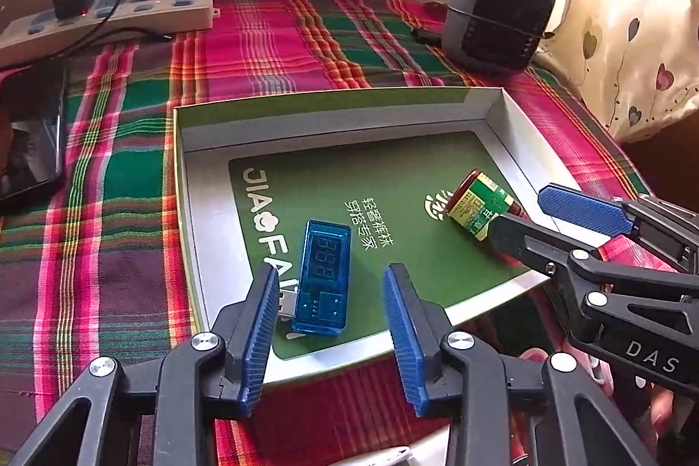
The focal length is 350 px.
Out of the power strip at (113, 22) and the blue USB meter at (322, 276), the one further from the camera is the power strip.
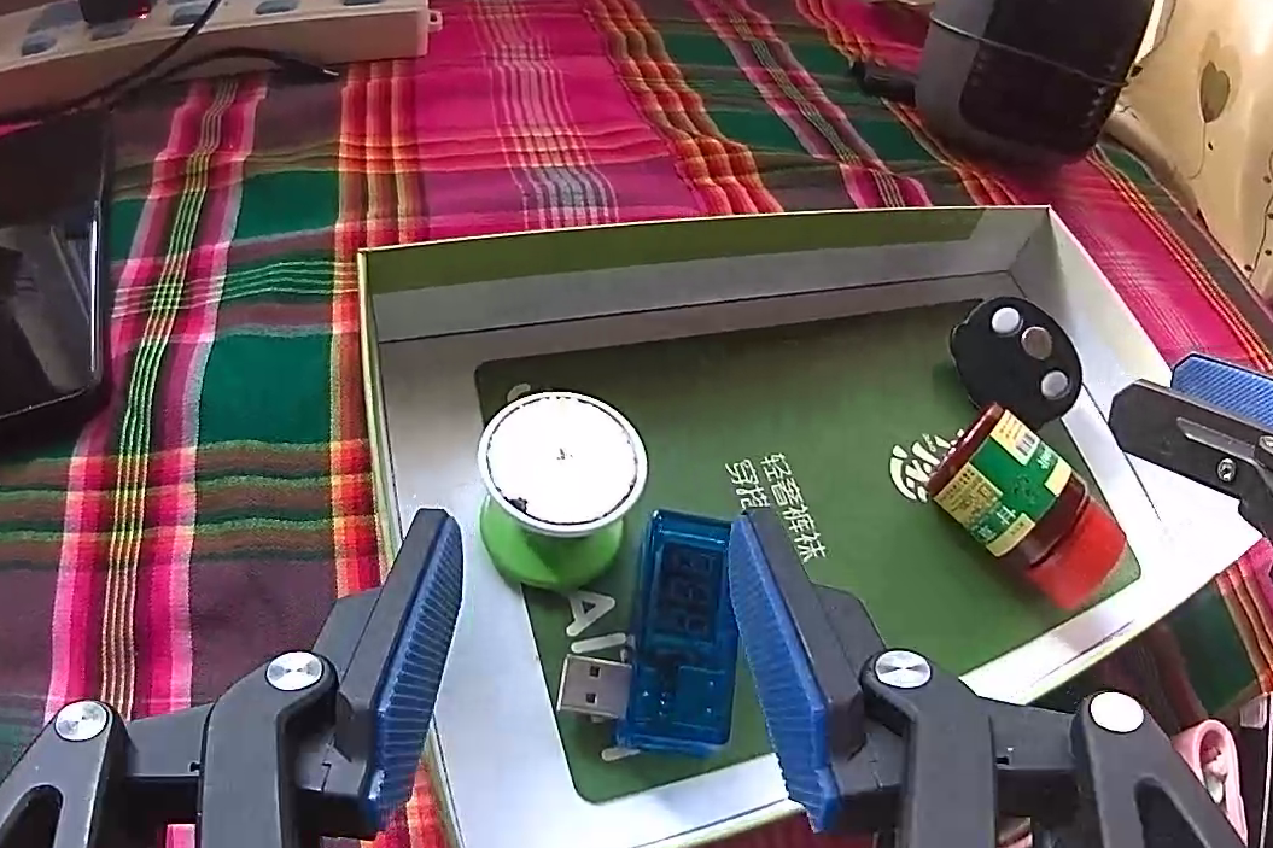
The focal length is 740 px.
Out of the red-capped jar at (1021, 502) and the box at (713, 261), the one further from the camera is the box.
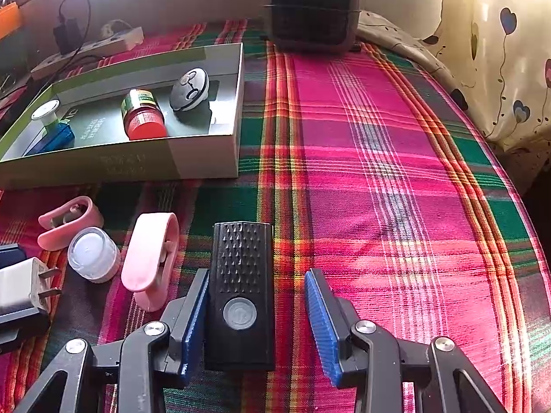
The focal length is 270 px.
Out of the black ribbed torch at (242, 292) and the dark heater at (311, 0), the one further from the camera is the dark heater.
